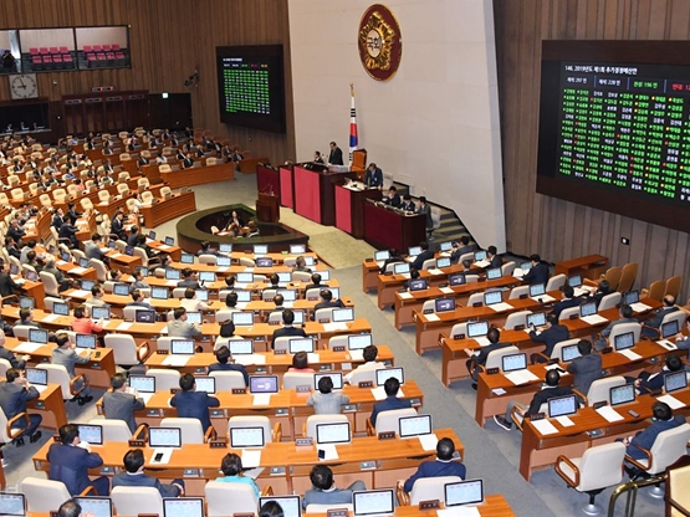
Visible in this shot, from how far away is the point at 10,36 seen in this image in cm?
3059

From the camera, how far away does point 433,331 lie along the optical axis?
11937mm

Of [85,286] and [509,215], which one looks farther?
[509,215]

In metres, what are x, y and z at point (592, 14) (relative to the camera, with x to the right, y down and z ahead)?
(4.93, -4.86, 14.38)

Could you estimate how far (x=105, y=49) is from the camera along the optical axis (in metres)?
31.7

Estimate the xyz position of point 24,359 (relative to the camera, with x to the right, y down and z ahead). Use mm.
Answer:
(-4380, 1384, 10010)

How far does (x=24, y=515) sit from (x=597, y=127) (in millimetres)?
11754

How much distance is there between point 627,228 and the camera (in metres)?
14.4

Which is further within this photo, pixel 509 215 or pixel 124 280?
pixel 509 215

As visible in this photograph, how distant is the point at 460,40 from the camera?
16829 millimetres

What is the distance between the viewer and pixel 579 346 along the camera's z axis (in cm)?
958

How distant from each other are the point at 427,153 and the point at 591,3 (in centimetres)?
581

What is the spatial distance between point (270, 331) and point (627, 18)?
352 inches

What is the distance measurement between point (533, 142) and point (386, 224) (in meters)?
3.82

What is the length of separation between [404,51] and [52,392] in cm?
1305

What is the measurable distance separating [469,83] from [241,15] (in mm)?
13388

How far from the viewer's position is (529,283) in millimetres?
13635

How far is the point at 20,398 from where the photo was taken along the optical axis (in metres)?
9.01

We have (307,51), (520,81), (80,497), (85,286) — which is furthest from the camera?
(307,51)

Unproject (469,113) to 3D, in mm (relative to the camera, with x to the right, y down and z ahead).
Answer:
(2922, -3403, 17028)

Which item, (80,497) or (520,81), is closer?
(80,497)

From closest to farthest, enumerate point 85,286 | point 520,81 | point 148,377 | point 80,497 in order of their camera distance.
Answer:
point 80,497, point 148,377, point 85,286, point 520,81

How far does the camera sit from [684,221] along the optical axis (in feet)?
41.1
